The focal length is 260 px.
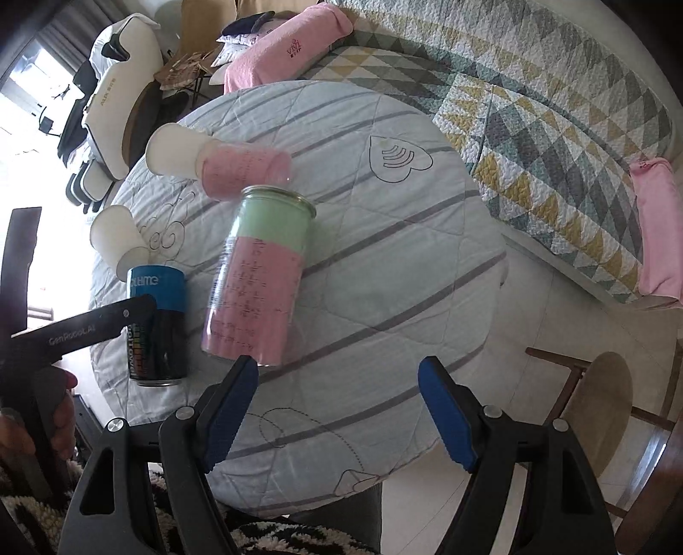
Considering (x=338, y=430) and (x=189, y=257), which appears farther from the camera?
(x=189, y=257)

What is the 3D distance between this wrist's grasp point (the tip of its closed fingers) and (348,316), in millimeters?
90

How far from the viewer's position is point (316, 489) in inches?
7.66

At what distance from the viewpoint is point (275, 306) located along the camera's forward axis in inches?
7.08

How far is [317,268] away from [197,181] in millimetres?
205

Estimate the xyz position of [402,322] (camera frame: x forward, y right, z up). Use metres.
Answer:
(0.209, 0.054, -0.024)

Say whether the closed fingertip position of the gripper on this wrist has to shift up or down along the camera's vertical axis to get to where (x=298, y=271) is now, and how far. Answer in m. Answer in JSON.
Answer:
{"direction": "up", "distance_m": 0.052}

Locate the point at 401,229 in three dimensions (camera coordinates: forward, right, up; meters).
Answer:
(0.222, 0.057, 0.055)

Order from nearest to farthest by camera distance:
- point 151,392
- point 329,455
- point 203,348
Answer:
point 203,348 → point 329,455 → point 151,392

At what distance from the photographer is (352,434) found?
0.200m

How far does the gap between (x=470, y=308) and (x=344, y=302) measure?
0.358ft

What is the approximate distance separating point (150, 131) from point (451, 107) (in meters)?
1.761

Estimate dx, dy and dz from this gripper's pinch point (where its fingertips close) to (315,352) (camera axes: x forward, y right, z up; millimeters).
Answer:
(88, -19, -14)

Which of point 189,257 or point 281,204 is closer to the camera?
point 281,204

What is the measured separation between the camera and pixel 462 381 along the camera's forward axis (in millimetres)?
199

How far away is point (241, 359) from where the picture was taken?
0.108 meters

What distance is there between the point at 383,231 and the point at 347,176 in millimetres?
69

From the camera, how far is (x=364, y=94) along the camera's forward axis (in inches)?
10.30

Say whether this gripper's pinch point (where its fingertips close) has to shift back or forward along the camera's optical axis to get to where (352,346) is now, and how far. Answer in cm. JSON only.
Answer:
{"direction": "forward", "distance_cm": 8.4}

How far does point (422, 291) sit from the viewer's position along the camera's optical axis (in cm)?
21.0

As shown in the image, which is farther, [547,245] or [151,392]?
[547,245]

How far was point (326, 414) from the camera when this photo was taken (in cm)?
20.7

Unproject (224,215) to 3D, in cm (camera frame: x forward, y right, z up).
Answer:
(25.9, -12.1, 8.3)

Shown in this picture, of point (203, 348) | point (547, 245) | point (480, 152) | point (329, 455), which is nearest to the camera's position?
point (203, 348)

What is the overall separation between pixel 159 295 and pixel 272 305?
0.122m

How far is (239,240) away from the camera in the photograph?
0.577 ft

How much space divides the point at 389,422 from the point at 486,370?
81.2 cm
